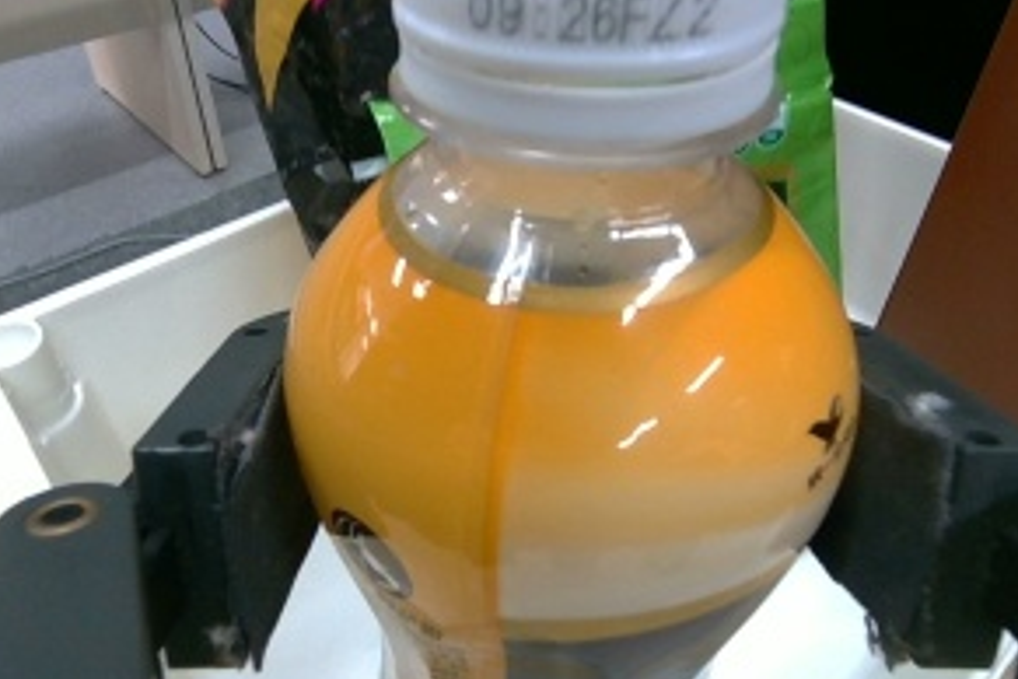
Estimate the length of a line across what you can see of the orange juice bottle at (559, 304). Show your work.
Actual size ~ 5.1 cm
Endpoints: (299, 304), (841, 304)
Size in the image = 841 - 299 = 542 px
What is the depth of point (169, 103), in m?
1.497
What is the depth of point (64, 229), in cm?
139.8
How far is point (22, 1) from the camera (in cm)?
117.0
